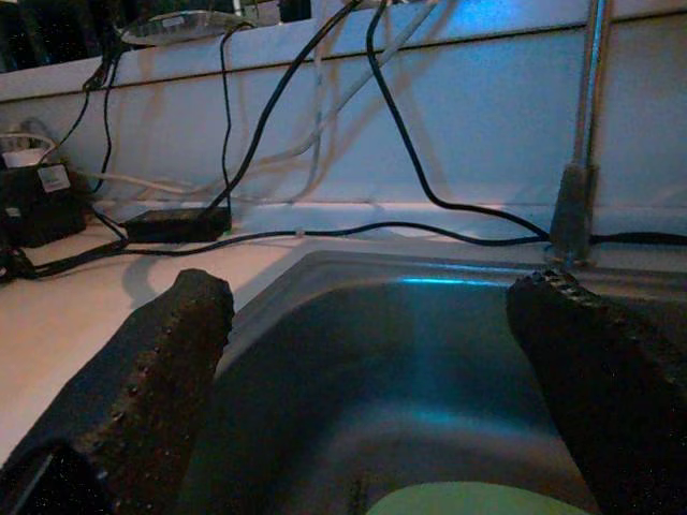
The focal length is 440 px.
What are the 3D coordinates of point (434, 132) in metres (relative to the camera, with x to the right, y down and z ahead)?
(0.094, -0.117, 0.424)

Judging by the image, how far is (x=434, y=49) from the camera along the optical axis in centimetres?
39.6

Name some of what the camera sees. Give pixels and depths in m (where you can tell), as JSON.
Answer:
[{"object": "steel sink", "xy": [323, 281], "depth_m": 0.403}, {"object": "pale green plate", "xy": [472, 500]}]

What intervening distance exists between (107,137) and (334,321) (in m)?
0.441

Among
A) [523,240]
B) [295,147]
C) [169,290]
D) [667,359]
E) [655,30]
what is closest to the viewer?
[667,359]

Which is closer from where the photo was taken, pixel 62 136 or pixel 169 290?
pixel 169 290

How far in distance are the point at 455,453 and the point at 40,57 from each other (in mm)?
764

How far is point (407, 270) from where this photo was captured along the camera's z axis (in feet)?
1.320

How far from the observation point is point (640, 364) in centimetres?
6.4

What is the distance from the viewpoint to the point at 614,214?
15.28 inches

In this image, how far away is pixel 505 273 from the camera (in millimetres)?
372

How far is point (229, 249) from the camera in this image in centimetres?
50.4

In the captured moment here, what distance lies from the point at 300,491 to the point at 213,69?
0.439m

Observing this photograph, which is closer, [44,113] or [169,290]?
[169,290]

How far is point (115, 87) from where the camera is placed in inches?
22.05

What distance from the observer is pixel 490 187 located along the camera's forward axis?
0.425 m

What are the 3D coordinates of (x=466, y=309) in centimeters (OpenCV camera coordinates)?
(11.2, 5.1, 37.6)

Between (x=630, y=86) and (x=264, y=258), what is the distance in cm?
36.9
